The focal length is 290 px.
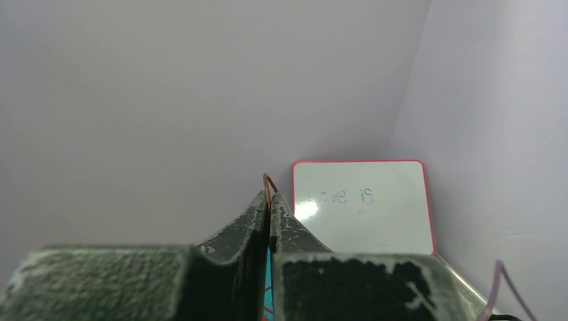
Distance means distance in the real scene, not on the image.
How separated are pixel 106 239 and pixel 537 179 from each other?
1.07 metres

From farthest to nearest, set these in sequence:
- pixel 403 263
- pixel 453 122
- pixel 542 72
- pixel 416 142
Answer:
pixel 416 142
pixel 453 122
pixel 542 72
pixel 403 263

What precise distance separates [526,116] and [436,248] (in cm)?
49.6

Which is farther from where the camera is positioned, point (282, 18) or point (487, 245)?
point (487, 245)

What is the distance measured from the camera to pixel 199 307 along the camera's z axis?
0.04m

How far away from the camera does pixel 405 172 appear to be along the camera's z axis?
90.9 cm

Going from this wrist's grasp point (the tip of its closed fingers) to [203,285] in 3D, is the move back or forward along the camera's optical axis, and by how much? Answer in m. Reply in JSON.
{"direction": "back", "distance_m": 0.112}

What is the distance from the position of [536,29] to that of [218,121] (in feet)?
2.38

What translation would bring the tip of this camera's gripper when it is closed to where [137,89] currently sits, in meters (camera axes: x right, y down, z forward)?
(-0.304, -0.171, 0.462)

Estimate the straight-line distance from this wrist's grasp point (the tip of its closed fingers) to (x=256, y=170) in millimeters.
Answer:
721

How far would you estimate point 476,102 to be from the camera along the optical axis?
0.74 m

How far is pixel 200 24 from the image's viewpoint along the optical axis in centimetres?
59.0

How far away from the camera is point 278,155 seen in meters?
0.87

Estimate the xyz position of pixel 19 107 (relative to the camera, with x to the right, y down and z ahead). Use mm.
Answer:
(-497, -103, 538)

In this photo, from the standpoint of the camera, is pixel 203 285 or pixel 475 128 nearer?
pixel 203 285

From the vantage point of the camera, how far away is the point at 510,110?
671 mm

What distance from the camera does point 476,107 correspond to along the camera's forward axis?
74.1 cm

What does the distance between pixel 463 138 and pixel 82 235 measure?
1042 mm

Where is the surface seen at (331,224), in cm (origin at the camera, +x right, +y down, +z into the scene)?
(14.4, 18.7, 87.0)

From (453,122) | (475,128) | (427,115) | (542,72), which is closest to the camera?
(542,72)

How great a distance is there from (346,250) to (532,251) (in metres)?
0.45

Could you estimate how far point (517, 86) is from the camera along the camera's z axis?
0.65m

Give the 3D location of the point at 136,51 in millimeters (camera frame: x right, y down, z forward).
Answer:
(-292, -221, 569)

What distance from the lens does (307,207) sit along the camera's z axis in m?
0.88

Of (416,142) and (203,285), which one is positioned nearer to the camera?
(203,285)

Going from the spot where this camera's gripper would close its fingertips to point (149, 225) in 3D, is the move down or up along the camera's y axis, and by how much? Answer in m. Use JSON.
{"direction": "down", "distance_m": 0.160}

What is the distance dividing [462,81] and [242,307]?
885 millimetres
